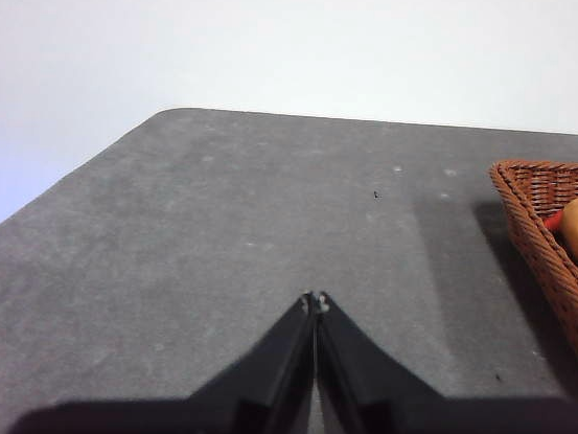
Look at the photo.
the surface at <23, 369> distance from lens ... 28.8 centimeters
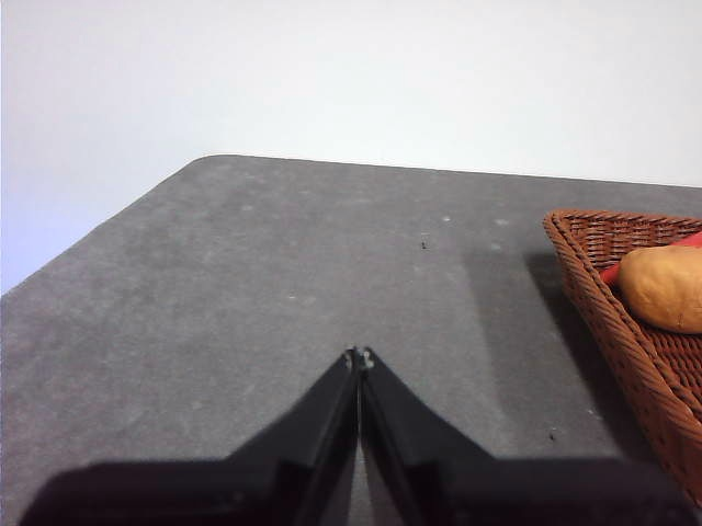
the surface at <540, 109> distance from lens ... 70.9 centimeters
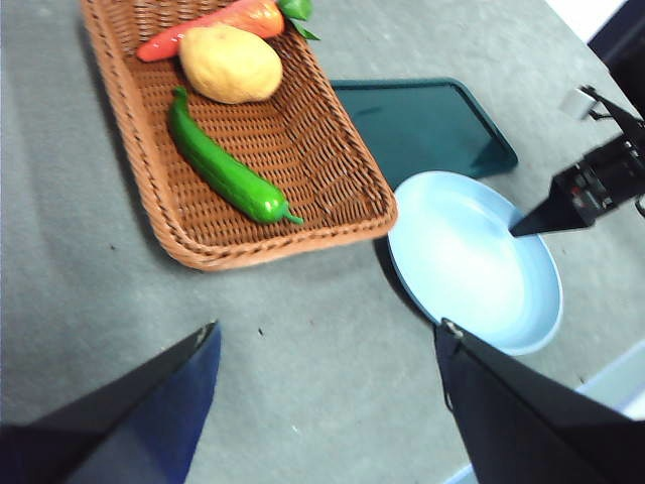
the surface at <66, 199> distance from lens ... 33.6 centimeters
